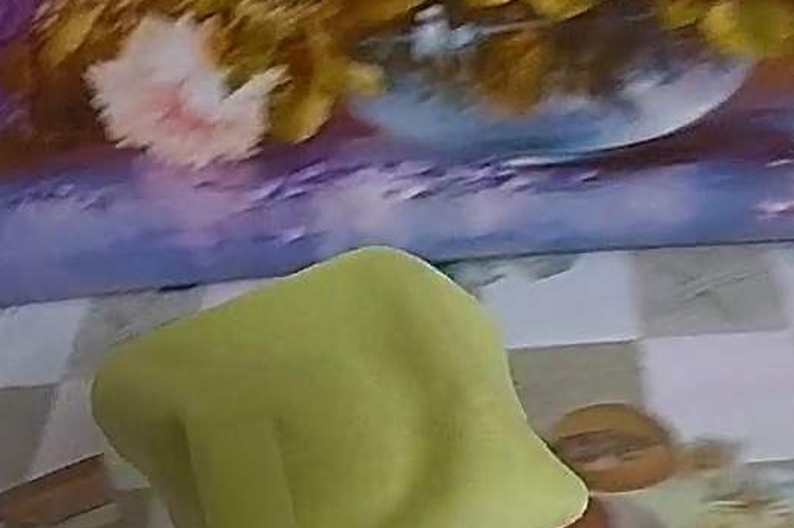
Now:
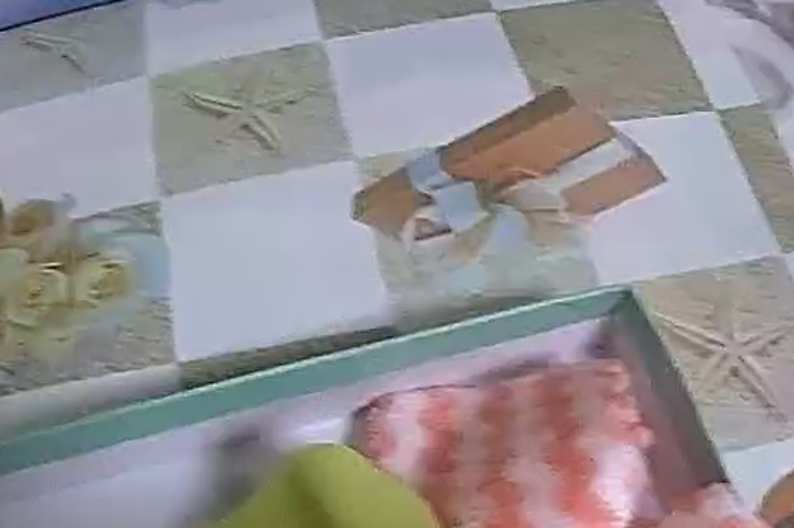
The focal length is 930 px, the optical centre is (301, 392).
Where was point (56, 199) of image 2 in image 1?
[730, 440]
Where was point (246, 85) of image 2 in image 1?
out of view
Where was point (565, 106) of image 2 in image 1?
out of view
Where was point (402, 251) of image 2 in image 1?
out of view
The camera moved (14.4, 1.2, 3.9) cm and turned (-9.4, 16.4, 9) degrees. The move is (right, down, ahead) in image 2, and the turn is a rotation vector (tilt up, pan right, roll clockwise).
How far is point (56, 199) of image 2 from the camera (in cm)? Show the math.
In image 1: (730, 440)
Lens distortion: too large to triangulate
Estimated depth ~ 31.0 cm
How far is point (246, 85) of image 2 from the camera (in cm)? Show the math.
In image 1: out of view, so can't triangulate
Estimated depth ~ 32.2 cm
